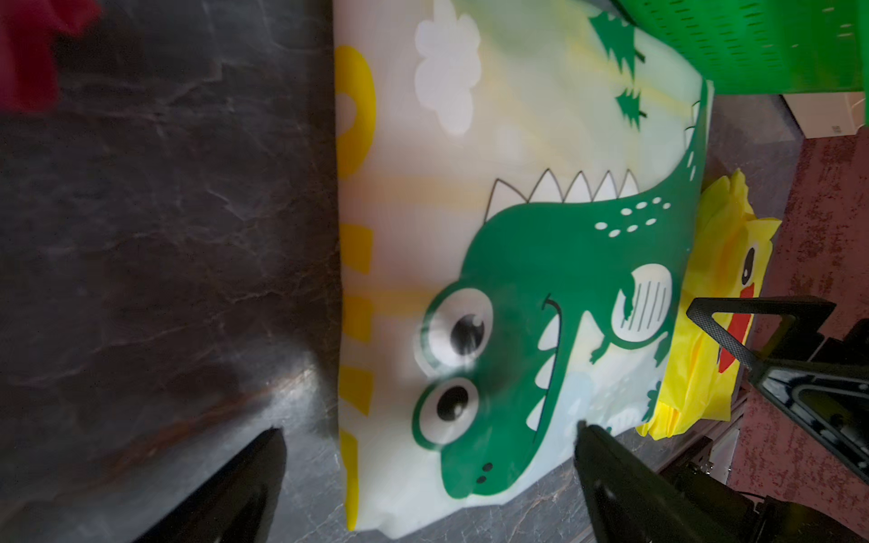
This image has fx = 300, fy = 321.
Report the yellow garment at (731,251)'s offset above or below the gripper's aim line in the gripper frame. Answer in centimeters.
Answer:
2.7 cm down
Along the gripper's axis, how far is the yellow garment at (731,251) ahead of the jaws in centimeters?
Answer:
19.7 cm
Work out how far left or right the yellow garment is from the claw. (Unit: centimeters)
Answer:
28.0 cm to the right
